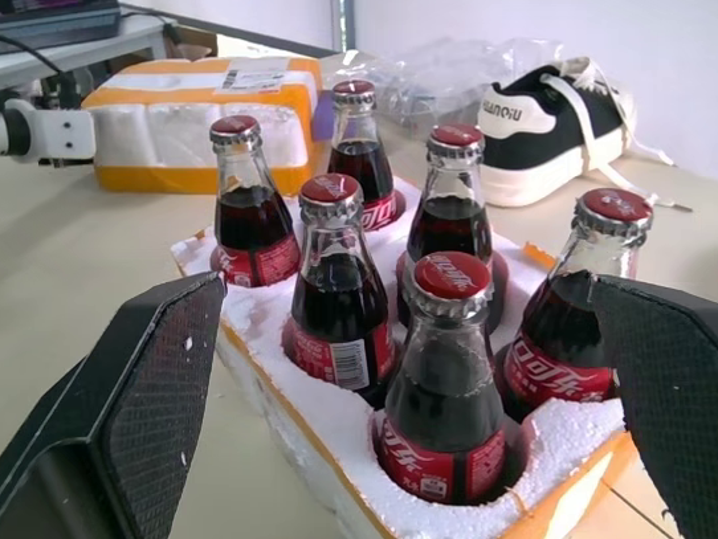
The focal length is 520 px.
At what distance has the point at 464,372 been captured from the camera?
0.611ft

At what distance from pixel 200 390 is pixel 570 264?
186 mm

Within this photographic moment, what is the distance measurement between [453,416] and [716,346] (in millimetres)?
128

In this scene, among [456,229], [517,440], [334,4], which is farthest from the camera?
[334,4]

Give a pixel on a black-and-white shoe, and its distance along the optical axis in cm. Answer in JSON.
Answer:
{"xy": [557, 114], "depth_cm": 51.7}

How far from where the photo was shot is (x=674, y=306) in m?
0.080

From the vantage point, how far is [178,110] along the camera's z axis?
52.8 centimetres

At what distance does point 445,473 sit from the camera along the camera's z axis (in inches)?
7.92

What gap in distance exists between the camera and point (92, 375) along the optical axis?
0.206ft

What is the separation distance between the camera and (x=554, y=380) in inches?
9.39

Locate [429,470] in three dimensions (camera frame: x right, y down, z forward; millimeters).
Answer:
(27, 77, 203)

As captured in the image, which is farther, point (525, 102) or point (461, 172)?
point (525, 102)

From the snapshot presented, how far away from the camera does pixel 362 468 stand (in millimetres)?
209

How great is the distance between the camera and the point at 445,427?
192mm

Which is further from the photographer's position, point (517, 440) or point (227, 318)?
point (227, 318)

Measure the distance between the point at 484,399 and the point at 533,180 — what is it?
383mm

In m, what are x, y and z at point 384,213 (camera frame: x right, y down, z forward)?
(0.017, -0.038, 0.360)

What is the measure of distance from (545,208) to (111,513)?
1.689 feet
